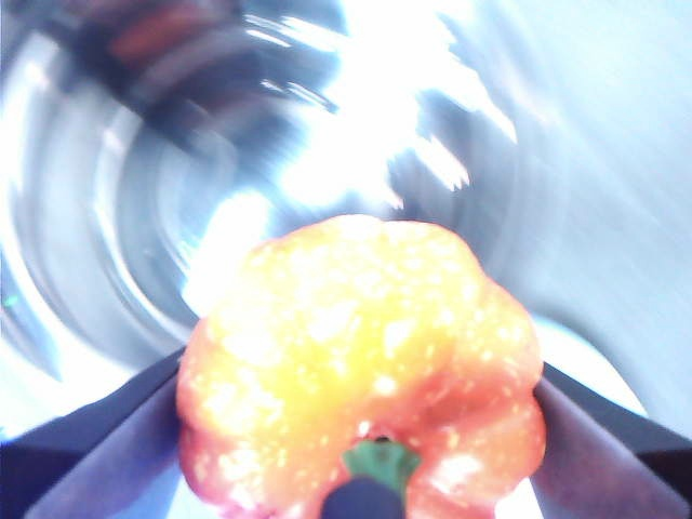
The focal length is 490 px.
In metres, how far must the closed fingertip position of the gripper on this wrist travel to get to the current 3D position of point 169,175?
0.21

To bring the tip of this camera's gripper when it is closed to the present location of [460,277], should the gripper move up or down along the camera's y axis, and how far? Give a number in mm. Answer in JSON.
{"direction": "up", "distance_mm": 23}

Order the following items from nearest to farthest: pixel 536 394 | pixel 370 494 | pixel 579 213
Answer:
pixel 370 494, pixel 536 394, pixel 579 213

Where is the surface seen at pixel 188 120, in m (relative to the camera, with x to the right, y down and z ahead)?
(-0.098, -0.081, 0.288)

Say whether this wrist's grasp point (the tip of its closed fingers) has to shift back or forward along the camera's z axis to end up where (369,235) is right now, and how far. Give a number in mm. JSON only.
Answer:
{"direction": "back", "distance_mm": 48}

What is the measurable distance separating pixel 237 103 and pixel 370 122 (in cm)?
8.2

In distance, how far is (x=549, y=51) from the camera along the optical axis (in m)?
0.33

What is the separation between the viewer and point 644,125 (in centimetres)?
33.4

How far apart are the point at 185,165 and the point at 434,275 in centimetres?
25.1

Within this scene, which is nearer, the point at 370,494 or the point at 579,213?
the point at 370,494

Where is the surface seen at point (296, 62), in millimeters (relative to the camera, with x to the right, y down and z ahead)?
(-34, -113, 283)

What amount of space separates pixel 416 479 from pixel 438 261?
35mm

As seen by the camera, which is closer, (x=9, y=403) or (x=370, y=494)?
(x=370, y=494)

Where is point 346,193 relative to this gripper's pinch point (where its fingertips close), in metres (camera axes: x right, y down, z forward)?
(-0.005, -0.068, 0.177)

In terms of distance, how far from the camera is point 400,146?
313 mm

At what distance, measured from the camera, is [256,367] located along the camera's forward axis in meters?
0.07

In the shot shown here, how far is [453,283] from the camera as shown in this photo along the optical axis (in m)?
0.08

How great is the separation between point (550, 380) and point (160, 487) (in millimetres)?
61

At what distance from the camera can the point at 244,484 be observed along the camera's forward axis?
0.05m

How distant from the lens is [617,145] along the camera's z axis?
33.3 cm

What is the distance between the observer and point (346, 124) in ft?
1.01

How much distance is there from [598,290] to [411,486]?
0.984 ft

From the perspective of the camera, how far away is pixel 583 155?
1.091 ft

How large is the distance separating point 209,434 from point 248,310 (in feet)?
0.06

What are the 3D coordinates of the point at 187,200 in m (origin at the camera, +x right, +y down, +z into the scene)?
(-0.102, -0.035, 0.298)

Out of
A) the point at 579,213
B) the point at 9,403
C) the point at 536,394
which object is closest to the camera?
the point at 536,394

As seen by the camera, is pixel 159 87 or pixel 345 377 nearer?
pixel 345 377
